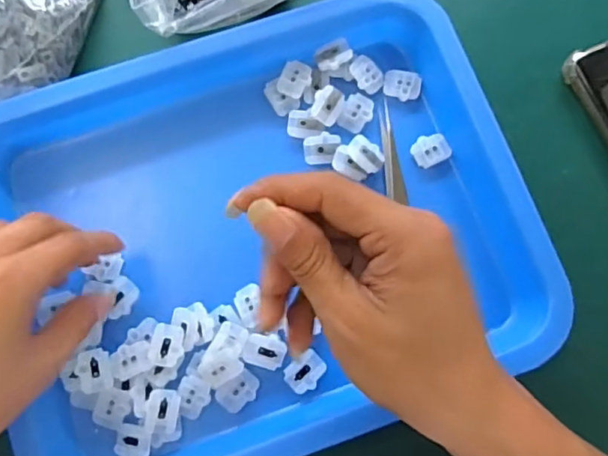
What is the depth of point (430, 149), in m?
0.334
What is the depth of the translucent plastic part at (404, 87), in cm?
34.5
